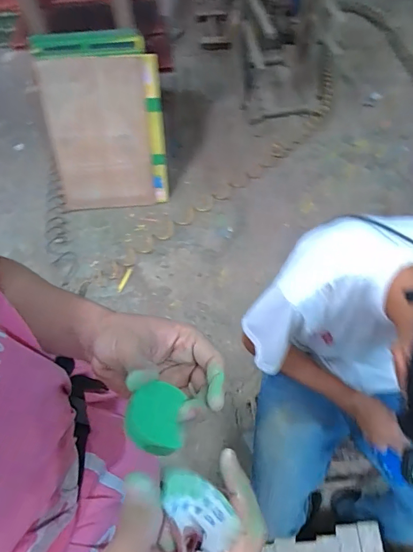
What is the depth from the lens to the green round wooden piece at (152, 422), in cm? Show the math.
Edges: (157, 379), (157, 455)
Actual size across the line of sight ≈ 4.6 cm
Apparent size = 455 − 379 = 76 px
Focal length ≈ 390 px
Distance from the camera = focal length × actual size ÷ apparent size = 390 × 4.6 ÷ 76 = 23.6 cm
